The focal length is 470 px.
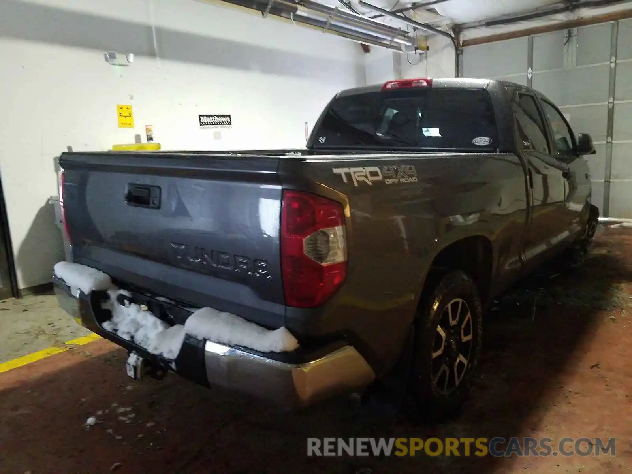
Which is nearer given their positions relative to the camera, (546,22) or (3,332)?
(3,332)

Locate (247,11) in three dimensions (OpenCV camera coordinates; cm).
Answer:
(-79, -262, 542)

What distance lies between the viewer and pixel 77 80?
16.7 feet

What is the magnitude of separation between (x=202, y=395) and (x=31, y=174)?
3.52m

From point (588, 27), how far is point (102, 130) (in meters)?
7.36

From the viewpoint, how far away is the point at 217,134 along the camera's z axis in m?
6.63

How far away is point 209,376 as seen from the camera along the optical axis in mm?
1643

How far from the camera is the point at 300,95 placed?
26.1 ft

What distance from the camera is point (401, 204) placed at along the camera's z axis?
69.4 inches

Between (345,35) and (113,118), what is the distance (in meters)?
3.55

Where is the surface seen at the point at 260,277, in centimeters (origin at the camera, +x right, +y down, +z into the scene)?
(-19, 14, 158)

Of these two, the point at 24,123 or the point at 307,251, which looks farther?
the point at 24,123

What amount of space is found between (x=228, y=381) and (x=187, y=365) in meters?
0.22

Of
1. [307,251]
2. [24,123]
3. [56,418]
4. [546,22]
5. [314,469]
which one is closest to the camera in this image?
[307,251]

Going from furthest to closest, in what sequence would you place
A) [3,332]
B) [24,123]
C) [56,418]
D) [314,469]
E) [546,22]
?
[546,22], [24,123], [3,332], [56,418], [314,469]

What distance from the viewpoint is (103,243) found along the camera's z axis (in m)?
2.26

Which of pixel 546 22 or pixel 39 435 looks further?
pixel 546 22

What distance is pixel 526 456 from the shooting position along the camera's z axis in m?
2.07

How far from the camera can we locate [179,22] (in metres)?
6.04

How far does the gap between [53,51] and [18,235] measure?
1957 millimetres

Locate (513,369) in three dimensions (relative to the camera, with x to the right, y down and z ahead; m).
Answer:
(1.21, 0.81, 2.85)

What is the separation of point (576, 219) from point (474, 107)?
1831mm

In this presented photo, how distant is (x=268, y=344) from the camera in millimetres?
1513
